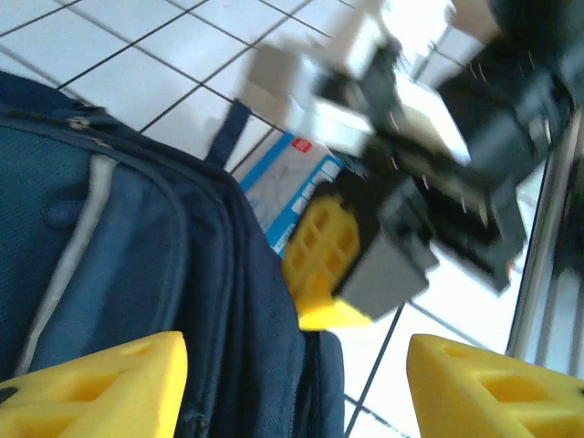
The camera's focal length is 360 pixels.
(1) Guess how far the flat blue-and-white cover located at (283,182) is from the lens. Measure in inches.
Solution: 14.1
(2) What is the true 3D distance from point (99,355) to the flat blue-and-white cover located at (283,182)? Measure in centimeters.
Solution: 29.1
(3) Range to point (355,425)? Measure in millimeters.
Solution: 264
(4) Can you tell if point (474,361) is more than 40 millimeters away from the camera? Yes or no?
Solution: yes
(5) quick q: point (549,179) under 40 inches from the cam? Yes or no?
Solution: yes
